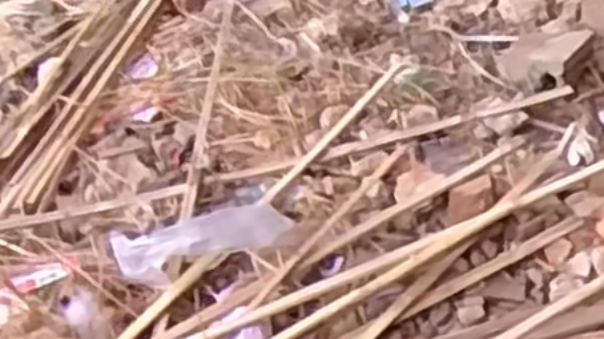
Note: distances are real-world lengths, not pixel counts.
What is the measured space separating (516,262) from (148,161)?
53.9 cm

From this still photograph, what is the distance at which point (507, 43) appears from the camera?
1.528 metres

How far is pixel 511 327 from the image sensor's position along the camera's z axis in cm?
105.4

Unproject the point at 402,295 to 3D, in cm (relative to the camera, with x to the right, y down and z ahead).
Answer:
(11.6, 14.6, 110.2)

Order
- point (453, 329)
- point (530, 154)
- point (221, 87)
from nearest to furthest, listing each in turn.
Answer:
1. point (453, 329)
2. point (530, 154)
3. point (221, 87)

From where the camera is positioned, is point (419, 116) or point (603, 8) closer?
point (419, 116)

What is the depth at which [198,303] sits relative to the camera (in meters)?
1.145

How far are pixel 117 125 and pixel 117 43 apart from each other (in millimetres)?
211

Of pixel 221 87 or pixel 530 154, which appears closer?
pixel 530 154

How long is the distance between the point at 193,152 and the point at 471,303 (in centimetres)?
47.0

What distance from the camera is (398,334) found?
108.6 centimetres

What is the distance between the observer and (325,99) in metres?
1.423

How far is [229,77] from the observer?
1.463 meters

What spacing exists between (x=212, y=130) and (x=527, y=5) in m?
0.581

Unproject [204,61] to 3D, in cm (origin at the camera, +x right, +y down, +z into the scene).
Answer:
(-14.6, -16.2, 146.8)

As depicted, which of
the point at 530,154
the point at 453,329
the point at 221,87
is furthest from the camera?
the point at 221,87

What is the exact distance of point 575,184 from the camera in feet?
3.956

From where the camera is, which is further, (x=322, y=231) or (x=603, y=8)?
(x=603, y=8)

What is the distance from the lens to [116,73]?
4.850 ft

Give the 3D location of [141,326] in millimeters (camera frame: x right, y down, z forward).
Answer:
(-185, 181, 1115)

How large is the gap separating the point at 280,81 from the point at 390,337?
0.502m

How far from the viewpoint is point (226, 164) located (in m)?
1.358

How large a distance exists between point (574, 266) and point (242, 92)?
558 millimetres
